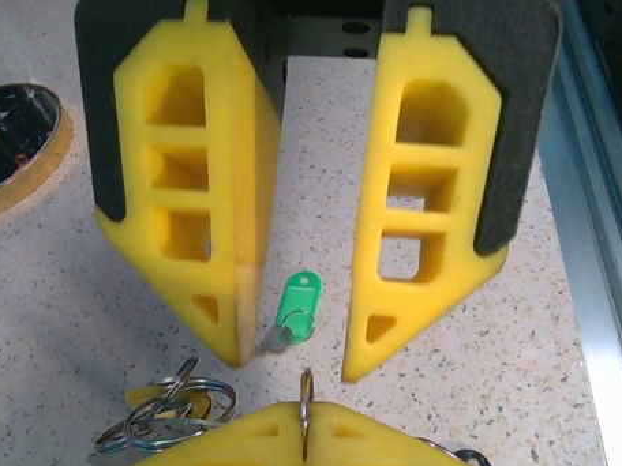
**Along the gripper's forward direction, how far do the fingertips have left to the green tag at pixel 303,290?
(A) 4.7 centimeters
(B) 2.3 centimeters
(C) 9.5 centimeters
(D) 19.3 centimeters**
D

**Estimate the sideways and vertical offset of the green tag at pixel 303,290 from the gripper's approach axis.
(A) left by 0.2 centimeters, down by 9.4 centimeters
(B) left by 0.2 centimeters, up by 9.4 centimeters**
A

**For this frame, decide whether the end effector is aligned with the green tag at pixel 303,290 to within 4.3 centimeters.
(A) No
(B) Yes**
A

